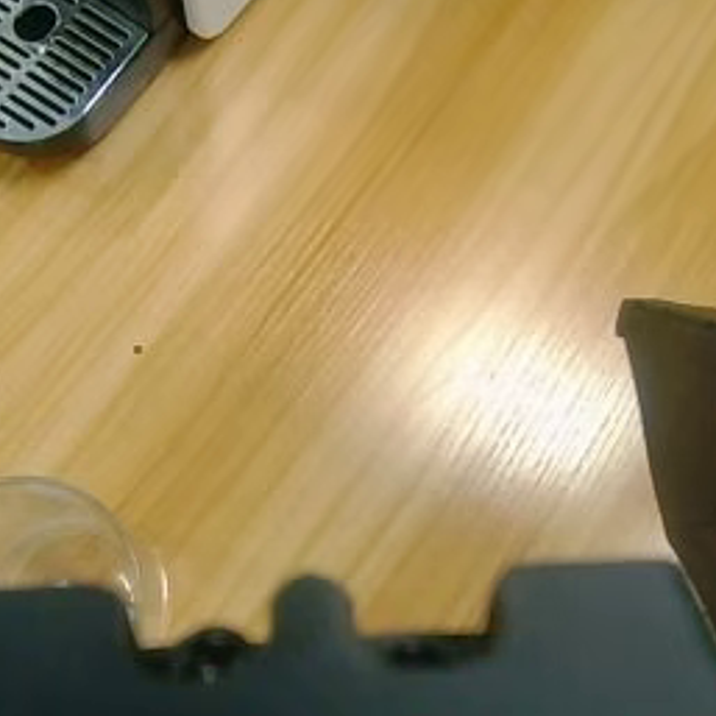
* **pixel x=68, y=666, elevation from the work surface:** 0.263 meters
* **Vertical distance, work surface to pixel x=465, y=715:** 0.268 meters
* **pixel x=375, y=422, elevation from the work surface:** 0.000 meters
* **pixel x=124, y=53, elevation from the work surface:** 0.025 meters
